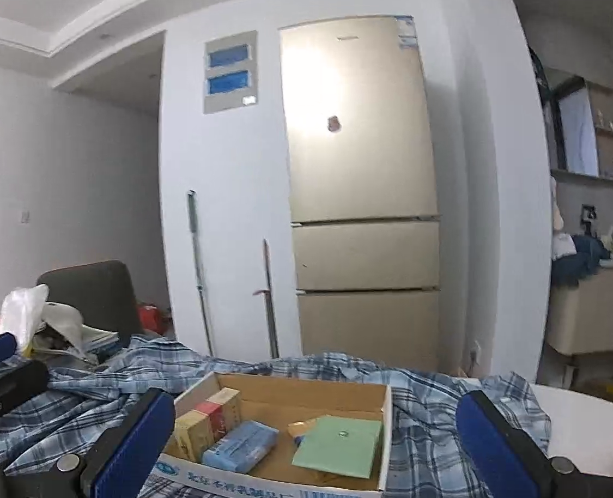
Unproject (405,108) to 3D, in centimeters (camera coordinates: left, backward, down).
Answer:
(-34.2, -108.2, -50.7)

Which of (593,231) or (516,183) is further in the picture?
(593,231)

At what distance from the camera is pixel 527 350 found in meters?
1.121

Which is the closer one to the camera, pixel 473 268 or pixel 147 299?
pixel 473 268

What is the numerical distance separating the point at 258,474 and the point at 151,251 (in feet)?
11.457

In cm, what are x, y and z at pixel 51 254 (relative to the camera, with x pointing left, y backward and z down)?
(206.3, -214.1, -3.5)

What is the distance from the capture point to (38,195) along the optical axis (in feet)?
6.655

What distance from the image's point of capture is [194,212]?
1.833 metres

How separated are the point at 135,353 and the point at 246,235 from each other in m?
1.301

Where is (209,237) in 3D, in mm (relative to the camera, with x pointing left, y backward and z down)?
(544, -1833, -74)

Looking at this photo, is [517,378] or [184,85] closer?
[517,378]

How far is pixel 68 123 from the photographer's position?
2.328 m

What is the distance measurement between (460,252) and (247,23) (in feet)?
5.906

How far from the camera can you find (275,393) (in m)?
0.402

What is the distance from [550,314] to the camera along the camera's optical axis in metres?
1.154

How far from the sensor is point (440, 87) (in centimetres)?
153.0

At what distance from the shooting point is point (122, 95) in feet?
9.068

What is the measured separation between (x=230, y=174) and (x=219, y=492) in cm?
170.2

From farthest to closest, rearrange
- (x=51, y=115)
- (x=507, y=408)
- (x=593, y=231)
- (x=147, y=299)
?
(x=147, y=299), (x=51, y=115), (x=593, y=231), (x=507, y=408)

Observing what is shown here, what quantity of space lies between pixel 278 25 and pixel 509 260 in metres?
1.724

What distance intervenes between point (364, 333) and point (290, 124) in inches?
31.90

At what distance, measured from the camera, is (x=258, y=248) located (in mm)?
1777

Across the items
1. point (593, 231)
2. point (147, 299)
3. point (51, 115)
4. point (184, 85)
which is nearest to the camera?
point (593, 231)
